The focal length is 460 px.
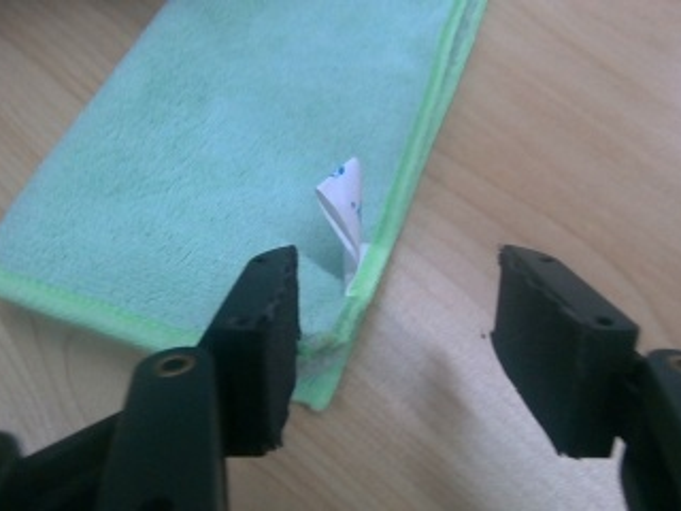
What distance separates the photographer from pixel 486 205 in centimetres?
16.2

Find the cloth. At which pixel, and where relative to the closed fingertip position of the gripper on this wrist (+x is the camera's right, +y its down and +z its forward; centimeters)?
[228, 137], offset (-5.6, -5.2, 6.6)

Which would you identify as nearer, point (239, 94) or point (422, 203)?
point (422, 203)

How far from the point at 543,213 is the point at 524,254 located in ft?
0.248

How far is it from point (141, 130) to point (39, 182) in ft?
0.135

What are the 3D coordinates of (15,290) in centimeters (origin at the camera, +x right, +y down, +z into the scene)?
(-10.6, 1.1, 15.5)

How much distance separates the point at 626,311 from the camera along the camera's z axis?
0.143 metres

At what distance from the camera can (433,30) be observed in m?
0.193

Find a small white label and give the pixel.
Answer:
(341,209)

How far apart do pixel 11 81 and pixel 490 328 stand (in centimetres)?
21.5

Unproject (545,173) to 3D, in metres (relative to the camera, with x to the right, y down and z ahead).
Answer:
(0.075, -0.030, 0.166)

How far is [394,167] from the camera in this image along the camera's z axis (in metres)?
0.170

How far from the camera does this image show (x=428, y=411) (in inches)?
5.29

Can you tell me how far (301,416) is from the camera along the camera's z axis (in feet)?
0.446

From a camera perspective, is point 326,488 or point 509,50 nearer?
point 326,488

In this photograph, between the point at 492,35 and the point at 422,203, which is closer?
the point at 422,203

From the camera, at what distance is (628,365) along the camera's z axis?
6.8 centimetres

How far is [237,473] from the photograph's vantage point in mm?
130

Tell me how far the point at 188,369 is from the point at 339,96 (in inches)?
5.59
